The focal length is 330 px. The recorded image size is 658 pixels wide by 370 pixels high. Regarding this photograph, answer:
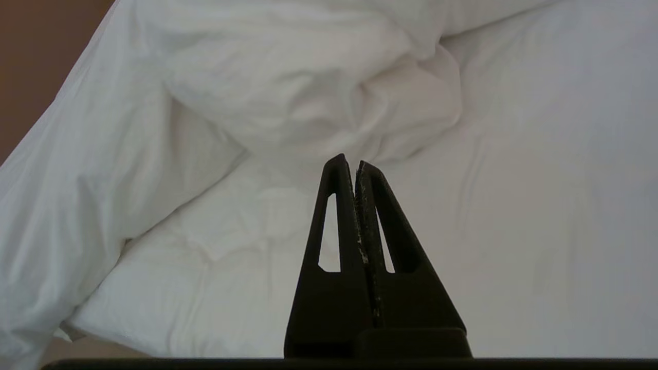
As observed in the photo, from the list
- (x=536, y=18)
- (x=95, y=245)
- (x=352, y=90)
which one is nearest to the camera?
(x=352, y=90)

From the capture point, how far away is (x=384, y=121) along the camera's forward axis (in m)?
0.300

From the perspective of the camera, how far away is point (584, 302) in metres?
0.260

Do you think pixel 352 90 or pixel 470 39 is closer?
pixel 352 90

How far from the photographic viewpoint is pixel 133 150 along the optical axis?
1.376 ft

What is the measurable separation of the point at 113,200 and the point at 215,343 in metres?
0.231

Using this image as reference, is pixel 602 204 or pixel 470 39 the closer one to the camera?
pixel 602 204

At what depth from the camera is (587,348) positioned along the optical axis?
0.815ft

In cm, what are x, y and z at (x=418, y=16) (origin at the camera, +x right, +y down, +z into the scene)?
(6.8, -13.0, 25.4)

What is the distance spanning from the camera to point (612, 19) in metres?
0.356

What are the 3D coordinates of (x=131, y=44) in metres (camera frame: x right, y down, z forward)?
(-0.229, -0.164, 0.385)

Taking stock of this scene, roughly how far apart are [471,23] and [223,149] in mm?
354

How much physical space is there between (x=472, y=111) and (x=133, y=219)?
468mm

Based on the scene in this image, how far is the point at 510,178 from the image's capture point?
33.1cm

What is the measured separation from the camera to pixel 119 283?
53.5 centimetres

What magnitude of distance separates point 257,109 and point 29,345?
2.045ft

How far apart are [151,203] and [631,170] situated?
1.756ft

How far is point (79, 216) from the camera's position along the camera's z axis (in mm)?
449

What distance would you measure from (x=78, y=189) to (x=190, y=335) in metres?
0.240

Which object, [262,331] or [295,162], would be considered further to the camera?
[262,331]

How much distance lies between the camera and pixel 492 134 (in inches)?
14.28

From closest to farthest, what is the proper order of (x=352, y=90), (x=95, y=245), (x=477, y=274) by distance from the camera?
(x=352, y=90), (x=477, y=274), (x=95, y=245)

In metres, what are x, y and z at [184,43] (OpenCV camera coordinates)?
(-0.140, -0.138, 0.323)
